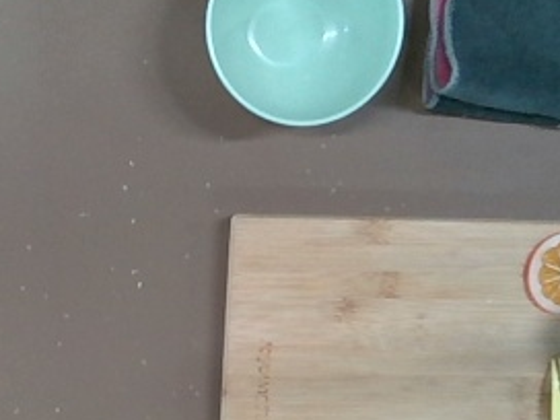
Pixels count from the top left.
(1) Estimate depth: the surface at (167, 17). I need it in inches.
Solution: Its depth is about 20.8 in.
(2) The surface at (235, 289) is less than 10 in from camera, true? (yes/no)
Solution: no
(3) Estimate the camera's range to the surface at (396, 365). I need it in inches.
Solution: 22.8 in.
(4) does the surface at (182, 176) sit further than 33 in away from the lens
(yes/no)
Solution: no
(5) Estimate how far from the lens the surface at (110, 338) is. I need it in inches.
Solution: 21.6 in.
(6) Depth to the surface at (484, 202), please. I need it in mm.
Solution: 590 mm or so.
